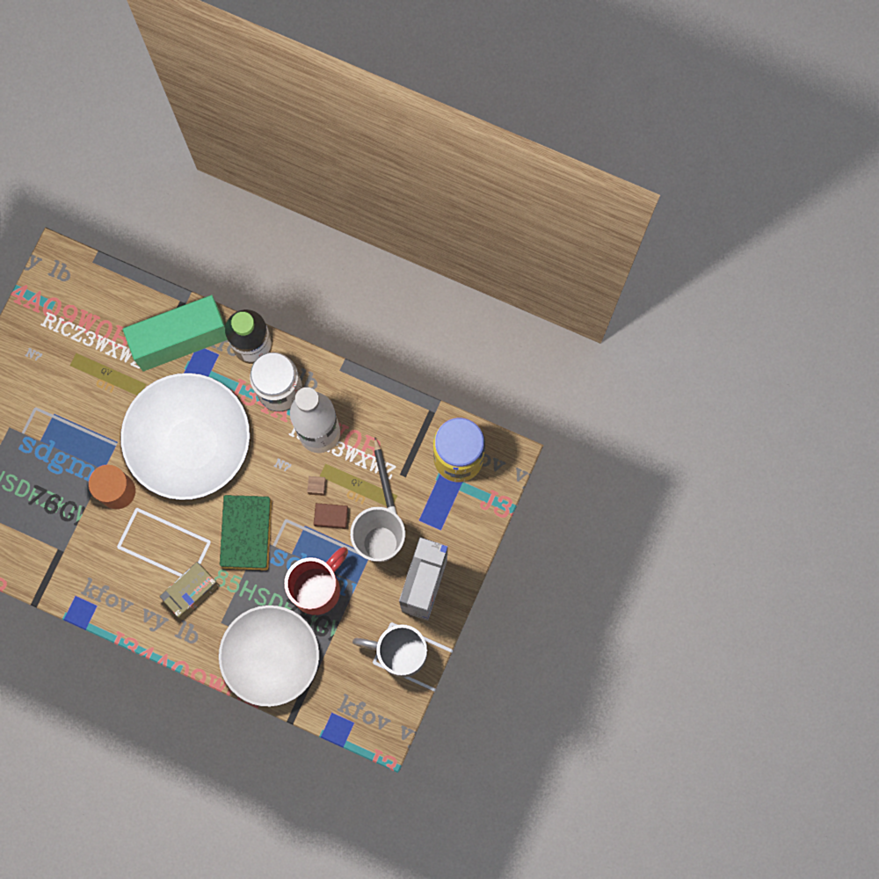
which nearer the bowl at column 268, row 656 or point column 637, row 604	the bowl at column 268, row 656
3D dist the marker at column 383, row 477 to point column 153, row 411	0.34 meters
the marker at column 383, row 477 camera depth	2.35 meters
